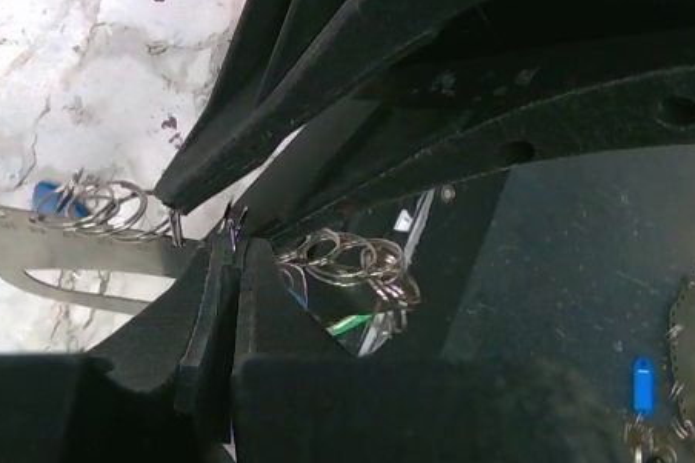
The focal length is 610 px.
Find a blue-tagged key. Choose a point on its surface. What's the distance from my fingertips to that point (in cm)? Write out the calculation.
Where the fingertips would meet: at (237, 251), depth: about 14.9 cm
Blue-tagged key: at (645, 374), depth: about 51.3 cm
Forward = object depth - fingertip depth = 51.3 - 14.9 = 36.4 cm
Right of the fingertips: about 33.4 cm
Down from the fingertips: about 15.3 cm
Total distance = sqrt(forward^2 + right^2 + down^2) = sqrt(36.4^2 + 33.4^2 + 15.3^2) = 51.7 cm
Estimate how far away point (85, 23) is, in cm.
35.0
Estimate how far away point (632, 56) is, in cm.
11.7
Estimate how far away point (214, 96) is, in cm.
16.1
